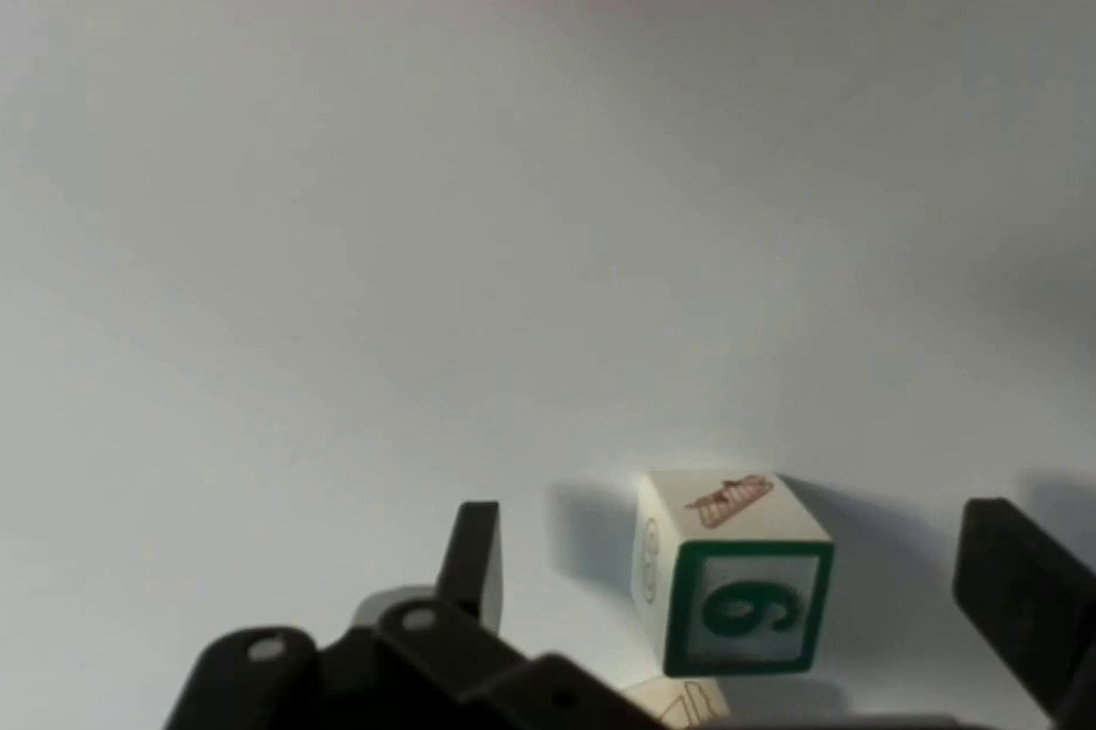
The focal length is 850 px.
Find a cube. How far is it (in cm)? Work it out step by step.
Location: (733, 549)
Edges: (733, 471), (733, 674)
Size in the image = 674 - 471 = 203 px
Real size: about 4.1 cm
Depth = focal length * real size / size in the image = 850 * 4.1 / 203 = 17.2 cm
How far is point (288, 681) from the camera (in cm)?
10.0
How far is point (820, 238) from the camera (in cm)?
16.5
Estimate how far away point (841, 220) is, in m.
0.164
